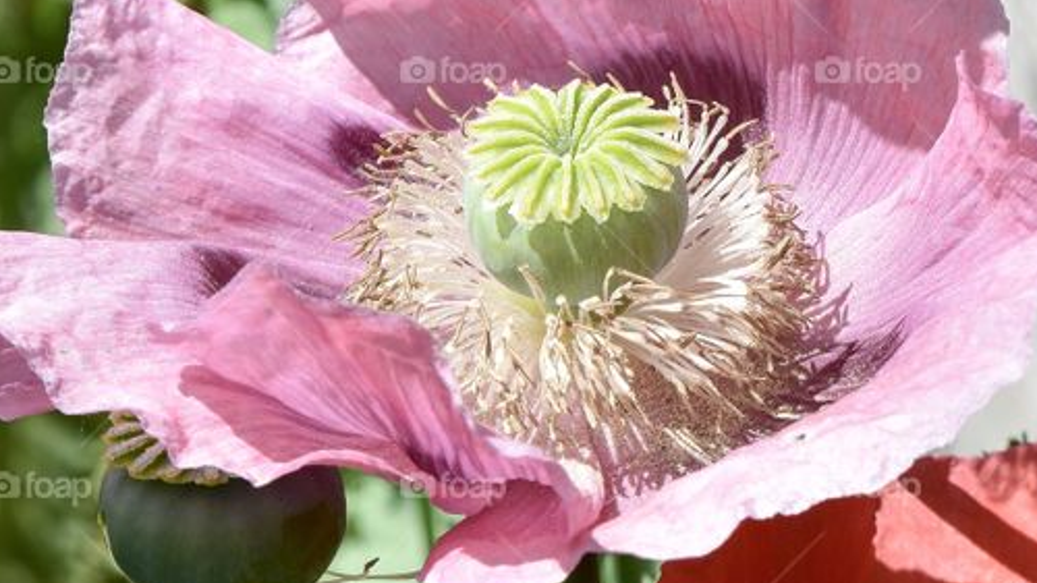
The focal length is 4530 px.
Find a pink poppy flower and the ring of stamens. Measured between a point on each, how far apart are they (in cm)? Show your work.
Pink poppy flower: at (540, 142), depth ≈ 38.1 cm
Ring of stamens: at (627, 330), depth ≈ 39.5 cm
Offset in the image plane ≈ 1.8 cm
Depth offset = 39.5 − 38.1 = 1.4 cm
Total distance = √(offset in the image plane² + depth offset²) = √(1.8² + 1.4²) = 2.3 cm
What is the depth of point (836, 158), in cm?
40.4
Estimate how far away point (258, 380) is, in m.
0.350
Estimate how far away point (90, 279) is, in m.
0.371
